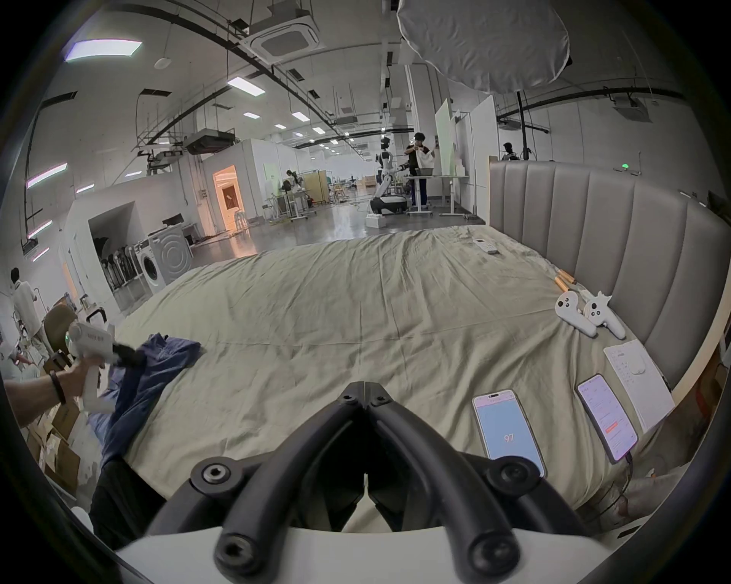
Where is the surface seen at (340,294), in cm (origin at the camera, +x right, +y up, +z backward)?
(-6.9, -0.6, -58.5)

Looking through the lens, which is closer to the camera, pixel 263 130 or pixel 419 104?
pixel 419 104

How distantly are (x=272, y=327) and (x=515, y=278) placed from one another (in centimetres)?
67.1

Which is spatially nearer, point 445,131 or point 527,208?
point 527,208

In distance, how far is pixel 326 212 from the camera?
550.0 centimetres

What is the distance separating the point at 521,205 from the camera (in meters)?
0.675

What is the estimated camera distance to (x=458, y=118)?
9.120 feet

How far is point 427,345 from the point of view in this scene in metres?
0.378

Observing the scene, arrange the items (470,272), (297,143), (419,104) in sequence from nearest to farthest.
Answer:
(470,272) → (419,104) → (297,143)

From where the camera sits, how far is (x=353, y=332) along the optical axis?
0.444 m

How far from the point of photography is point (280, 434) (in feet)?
0.838

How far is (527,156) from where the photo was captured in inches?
35.76

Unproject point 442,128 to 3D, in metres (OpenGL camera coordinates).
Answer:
(1.459, 3.134, -3.187)

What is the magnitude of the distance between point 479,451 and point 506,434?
4.3 centimetres

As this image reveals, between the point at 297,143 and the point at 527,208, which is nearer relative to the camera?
the point at 527,208

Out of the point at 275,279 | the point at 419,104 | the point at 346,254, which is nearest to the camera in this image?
the point at 275,279

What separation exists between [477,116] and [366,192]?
14.308ft

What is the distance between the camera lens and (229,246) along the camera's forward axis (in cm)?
430.6

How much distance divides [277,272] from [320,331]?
454 millimetres

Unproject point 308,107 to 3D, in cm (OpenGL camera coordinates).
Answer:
(-187.8, 601.9, -519.3)

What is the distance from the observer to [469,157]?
2.792 meters

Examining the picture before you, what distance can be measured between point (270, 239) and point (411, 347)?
4.246 metres

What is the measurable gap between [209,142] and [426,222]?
6.763 m
